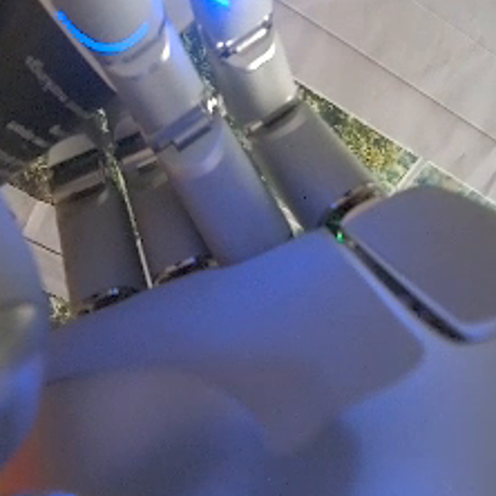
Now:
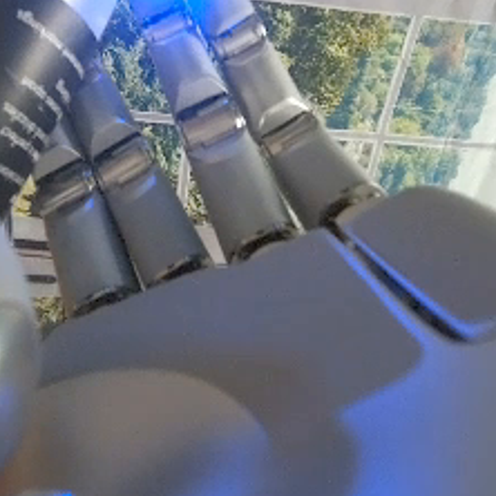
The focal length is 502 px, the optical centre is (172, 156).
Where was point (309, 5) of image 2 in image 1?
[337, 106]
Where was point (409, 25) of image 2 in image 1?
[414, 163]
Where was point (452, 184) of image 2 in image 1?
hidden
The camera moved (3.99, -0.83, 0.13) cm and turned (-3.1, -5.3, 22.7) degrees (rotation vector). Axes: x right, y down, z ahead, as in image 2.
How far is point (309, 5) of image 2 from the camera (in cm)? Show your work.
Match in image 1: (337, 106)
Lens distortion: small, but non-square pixels can throw off triangulation
Estimated depth ~ 45.1 cm
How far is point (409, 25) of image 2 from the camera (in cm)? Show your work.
Match in image 1: (414, 163)
Lens distortion: small, but non-square pixels can throw off triangulation
Estimated depth ~ 46.2 cm
